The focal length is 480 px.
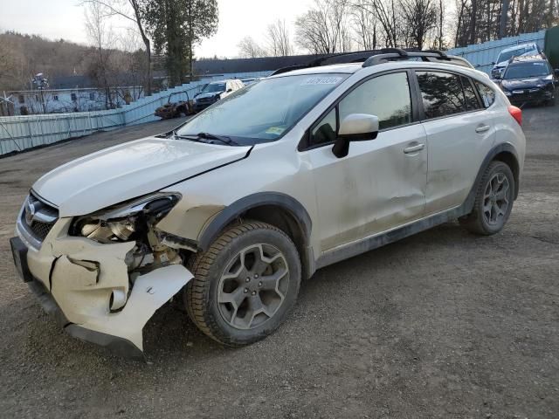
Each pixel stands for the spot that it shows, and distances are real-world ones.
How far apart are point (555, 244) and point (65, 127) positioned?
2543 centimetres

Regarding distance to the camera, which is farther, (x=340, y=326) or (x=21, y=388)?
(x=340, y=326)

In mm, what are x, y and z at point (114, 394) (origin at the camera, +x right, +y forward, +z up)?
(-907, 2625, -1022)

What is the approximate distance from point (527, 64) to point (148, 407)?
18472 mm

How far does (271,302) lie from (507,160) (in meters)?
3.17

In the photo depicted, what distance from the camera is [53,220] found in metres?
2.70

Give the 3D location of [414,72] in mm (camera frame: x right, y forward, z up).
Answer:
(1163, 4109, 1178)

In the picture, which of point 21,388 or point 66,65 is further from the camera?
point 66,65

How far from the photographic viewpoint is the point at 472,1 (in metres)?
39.3

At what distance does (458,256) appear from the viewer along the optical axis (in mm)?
4430

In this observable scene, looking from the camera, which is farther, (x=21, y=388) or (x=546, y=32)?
(x=546, y=32)

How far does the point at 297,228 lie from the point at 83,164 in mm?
1579

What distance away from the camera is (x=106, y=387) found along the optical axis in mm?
2701

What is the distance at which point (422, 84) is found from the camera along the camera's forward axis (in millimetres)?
4156

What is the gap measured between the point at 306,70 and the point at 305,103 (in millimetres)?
806

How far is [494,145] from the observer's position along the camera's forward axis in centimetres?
462

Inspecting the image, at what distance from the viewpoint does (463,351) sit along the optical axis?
2.88 m

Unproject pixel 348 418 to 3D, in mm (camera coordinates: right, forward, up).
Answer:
(343, 2357, -1035)

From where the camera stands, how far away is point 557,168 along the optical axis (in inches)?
327

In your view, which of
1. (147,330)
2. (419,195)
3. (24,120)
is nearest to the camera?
(147,330)

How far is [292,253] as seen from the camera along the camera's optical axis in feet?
10.3

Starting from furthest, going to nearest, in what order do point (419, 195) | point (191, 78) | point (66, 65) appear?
point (66, 65) > point (191, 78) > point (419, 195)

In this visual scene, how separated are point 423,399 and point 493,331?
0.92m
